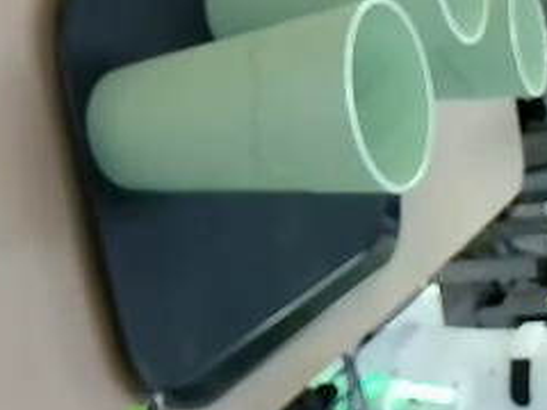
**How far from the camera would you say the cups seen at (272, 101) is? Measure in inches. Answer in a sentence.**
The distance from the camera to the cups seen at (272, 101) is 13.6 inches.

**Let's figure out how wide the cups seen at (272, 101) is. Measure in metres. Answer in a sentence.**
To grasp the cups seen at (272, 101), the gripper must open about 0.073 metres.

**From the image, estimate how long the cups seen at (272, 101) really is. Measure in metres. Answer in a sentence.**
Measured along its longest side, the cups seen at (272, 101) is about 0.171 metres.

